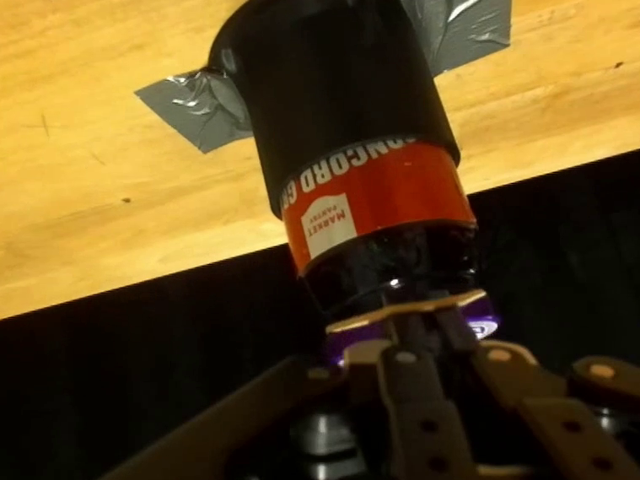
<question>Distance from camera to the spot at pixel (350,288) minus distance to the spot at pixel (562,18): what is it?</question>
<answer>About -9.1 centimetres.</answer>
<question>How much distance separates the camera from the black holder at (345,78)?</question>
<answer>About 22.8 centimetres.</answer>
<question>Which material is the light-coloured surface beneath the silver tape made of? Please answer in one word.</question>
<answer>Wood</answer>
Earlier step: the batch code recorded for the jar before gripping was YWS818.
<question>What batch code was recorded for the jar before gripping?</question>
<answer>The recorded batch code was YWS818.</answer>
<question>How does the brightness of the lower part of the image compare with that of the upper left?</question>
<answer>The lower part of the image is much darker than the upper left.</answer>
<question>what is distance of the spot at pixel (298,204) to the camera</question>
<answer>About 22.6 centimetres.</answer>
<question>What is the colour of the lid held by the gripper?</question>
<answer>The lid is purple.</answer>
